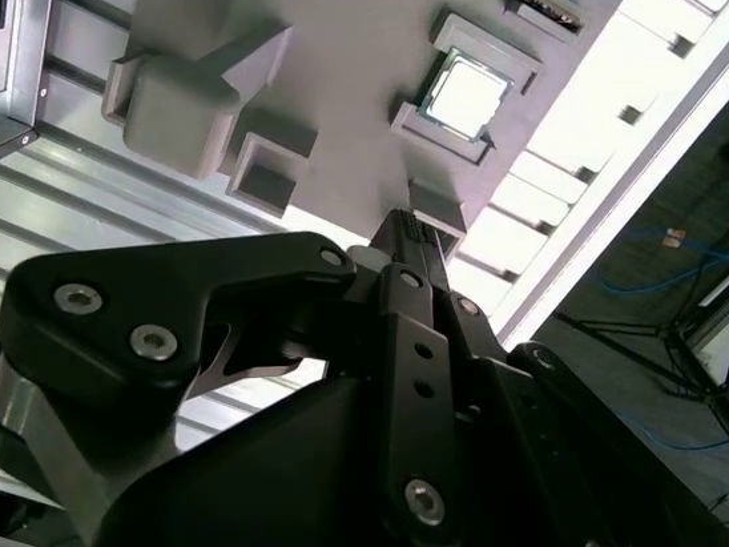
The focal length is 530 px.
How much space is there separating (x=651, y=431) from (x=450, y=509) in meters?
1.847

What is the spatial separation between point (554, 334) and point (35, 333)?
1.479 m

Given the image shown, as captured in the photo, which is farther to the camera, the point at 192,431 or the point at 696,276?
the point at 696,276

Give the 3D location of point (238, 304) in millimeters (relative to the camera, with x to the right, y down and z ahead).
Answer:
(-23, 6, 98)

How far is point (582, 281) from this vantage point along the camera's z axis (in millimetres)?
1347

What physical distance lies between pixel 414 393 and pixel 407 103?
224 mm

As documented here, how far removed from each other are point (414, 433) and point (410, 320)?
0.101ft

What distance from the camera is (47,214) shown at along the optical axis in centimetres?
34.1

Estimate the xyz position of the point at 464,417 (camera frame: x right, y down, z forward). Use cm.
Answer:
(1.8, 2.6, 9.7)

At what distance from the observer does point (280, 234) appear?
115 mm

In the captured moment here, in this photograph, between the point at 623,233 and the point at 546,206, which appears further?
the point at 623,233

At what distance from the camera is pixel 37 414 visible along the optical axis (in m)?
0.074

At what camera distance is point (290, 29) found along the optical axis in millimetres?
270

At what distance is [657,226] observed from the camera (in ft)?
4.128

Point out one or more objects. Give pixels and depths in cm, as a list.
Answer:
- cpu [463, 95]: 27.2 cm
- plate [342, 69]: 28.0 cm

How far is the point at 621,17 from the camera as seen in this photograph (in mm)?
268

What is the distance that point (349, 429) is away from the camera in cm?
8.0

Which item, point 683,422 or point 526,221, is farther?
point 683,422
